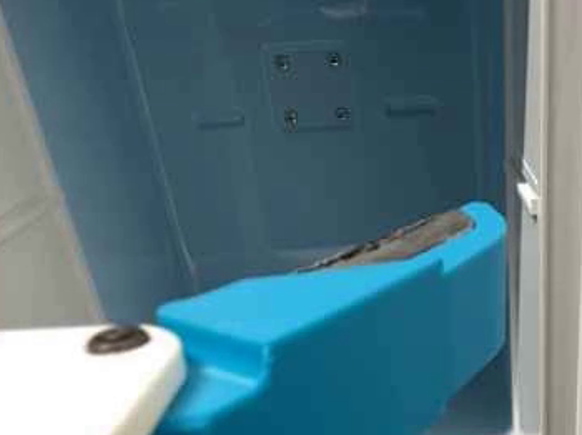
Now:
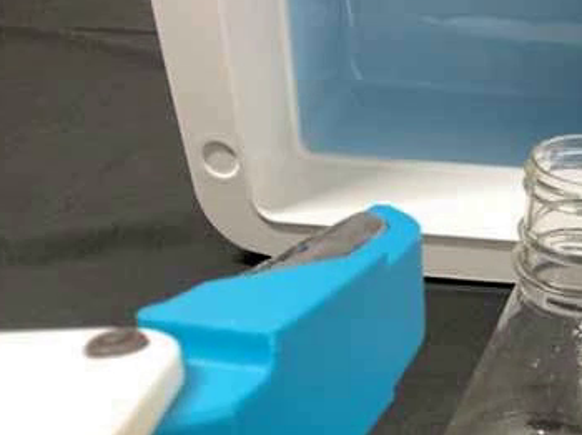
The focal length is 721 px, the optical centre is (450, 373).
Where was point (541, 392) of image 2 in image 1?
out of view
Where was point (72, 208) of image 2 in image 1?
out of view
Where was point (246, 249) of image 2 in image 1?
out of view
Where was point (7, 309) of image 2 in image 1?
out of view
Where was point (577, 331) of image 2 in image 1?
out of view
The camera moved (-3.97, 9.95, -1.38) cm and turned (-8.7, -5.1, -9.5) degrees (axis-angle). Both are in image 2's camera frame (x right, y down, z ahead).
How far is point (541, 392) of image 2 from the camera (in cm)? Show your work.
Same point in image 1: out of view, so can't triangulate
Depth ≈ 22.3 cm
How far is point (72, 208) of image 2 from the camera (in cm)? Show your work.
Same point in image 1: out of view, so can't triangulate
Depth ≈ 44.9 cm
